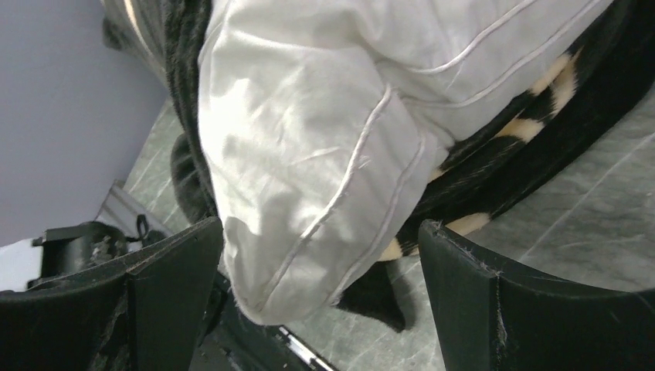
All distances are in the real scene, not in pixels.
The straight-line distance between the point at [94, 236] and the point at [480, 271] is 38.3 cm.
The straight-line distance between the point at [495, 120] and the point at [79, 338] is 20.5 cm.
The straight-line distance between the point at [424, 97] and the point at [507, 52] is 4.6 cm.
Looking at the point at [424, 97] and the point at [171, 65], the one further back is the point at [171, 65].
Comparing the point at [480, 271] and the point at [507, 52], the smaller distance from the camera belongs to the point at [480, 271].
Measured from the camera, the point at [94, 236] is 34.2 cm away.
